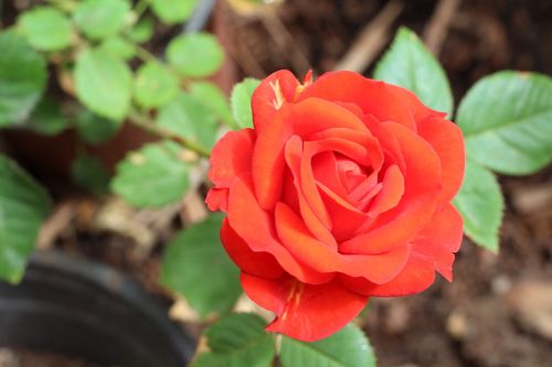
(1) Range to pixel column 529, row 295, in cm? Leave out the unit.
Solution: 48.2
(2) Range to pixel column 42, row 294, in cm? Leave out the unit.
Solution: 43.1
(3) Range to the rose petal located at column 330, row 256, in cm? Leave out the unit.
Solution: 24.0
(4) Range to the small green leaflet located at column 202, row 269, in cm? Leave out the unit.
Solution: 35.4
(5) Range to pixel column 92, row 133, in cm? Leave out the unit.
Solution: 41.7
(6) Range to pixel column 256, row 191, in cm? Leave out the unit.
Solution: 24.6
